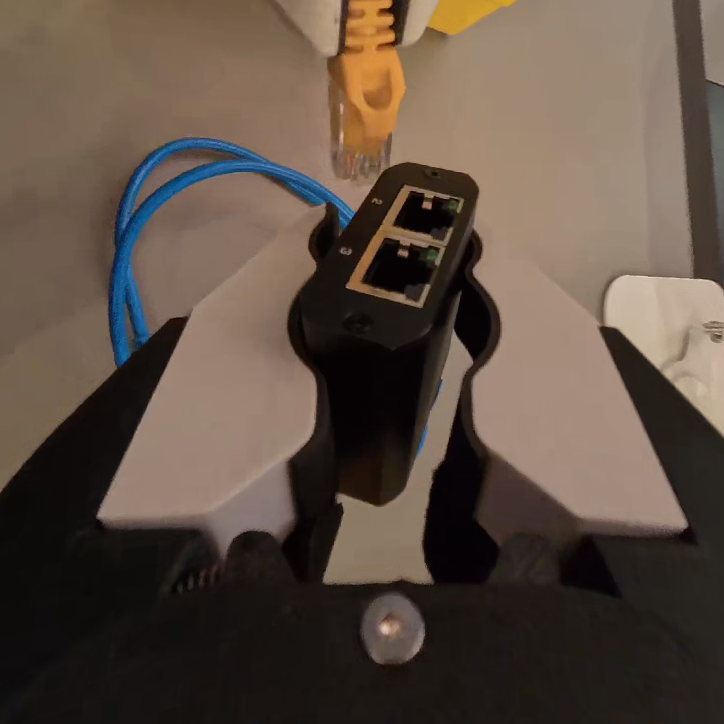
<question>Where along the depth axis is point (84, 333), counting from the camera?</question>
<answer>25.4 cm</answer>
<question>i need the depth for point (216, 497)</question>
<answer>7.0 cm</answer>
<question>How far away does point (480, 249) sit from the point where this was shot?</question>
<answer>11.0 cm</answer>
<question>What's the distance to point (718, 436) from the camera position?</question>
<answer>7.5 cm</answer>
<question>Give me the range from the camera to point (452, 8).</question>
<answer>29.5 cm</answer>
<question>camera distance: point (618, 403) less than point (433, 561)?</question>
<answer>Yes</answer>
